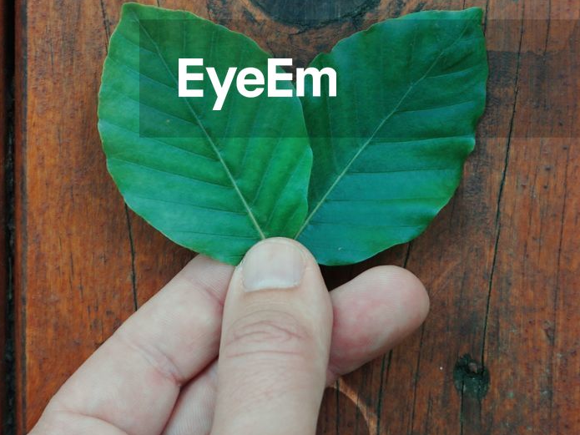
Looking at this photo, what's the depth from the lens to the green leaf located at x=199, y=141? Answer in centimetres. It's about 32.8 centimetres away.
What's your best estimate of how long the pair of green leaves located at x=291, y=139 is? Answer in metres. About 0.108 metres.
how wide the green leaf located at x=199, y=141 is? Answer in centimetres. Somewhere near 5.7 centimetres.
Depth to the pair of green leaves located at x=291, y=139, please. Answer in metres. About 0.325 metres from the camera.
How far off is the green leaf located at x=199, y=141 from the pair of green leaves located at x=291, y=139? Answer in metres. About 0.027 metres.
